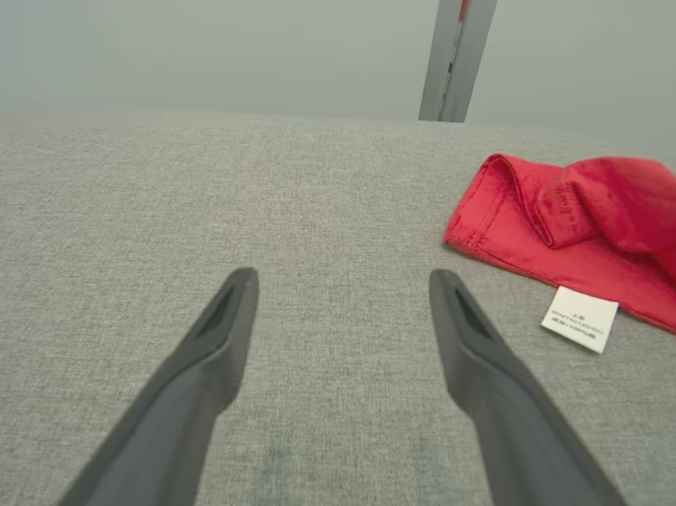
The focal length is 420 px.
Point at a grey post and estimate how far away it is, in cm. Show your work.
Location: (462, 37)
Endpoints: (433, 34), (486, 43)
Span in the image = sqrt((486 - 433)**2 + (43 - 34)**2) = 54 px
True span ~ 7.6 cm
Depth = focal length * true span / span in the image = 420 * 7.6 / 54 = 59.1 cm
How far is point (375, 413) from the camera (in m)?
0.154
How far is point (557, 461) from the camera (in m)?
0.060
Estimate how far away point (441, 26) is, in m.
0.576
